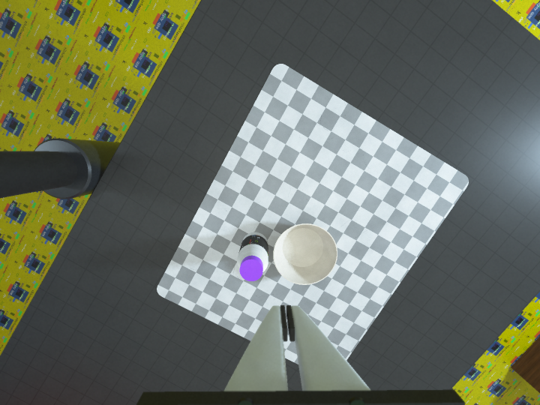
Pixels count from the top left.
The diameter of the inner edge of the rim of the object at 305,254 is 4 inches.
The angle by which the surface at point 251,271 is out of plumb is 90°.
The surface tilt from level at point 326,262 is 64°.
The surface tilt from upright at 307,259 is 90°.
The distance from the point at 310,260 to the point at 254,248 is 5 inches.
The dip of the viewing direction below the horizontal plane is 80°.
